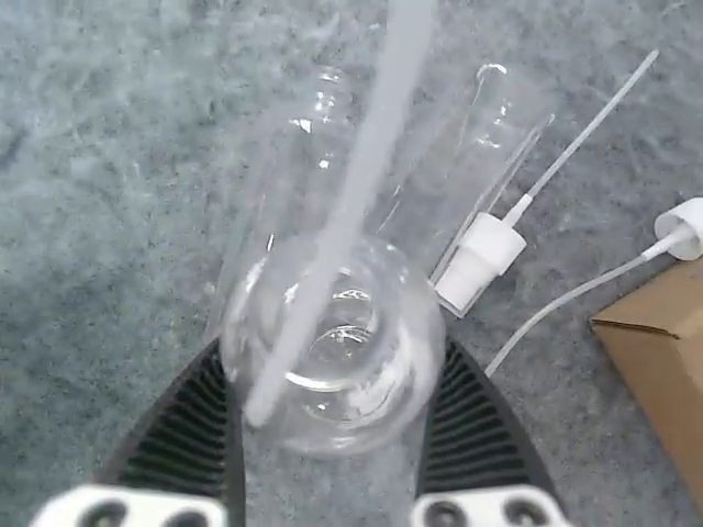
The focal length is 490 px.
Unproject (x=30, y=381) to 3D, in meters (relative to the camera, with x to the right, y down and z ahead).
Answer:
(-0.133, 0.047, 0.199)

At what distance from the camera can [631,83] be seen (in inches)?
9.25

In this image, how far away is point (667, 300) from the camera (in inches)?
7.92

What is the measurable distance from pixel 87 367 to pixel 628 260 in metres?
0.237

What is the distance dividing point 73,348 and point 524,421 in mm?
191

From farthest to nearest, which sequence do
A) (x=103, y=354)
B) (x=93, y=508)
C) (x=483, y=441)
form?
(x=103, y=354) > (x=483, y=441) > (x=93, y=508)

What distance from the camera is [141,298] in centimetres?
20.6

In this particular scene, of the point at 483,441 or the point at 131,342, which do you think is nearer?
the point at 483,441

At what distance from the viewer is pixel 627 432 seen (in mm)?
217

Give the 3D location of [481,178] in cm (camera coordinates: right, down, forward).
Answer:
(5.4, -3.9, 22.4)

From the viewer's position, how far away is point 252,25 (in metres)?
0.222

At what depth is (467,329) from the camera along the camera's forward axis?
21.6cm

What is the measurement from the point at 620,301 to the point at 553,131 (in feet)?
0.271

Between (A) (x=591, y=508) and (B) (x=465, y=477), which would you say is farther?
(A) (x=591, y=508)

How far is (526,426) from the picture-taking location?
214mm

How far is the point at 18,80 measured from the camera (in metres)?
0.211

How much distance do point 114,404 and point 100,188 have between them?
0.090 meters

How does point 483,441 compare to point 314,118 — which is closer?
point 483,441

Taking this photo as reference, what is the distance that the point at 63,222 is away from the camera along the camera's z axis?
0.676 ft

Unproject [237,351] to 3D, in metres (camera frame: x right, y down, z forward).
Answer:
(-0.029, 0.020, 0.115)

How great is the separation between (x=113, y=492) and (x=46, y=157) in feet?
0.598

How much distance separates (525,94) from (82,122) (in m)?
0.196

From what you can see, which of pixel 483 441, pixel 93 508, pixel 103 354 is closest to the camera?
pixel 93 508
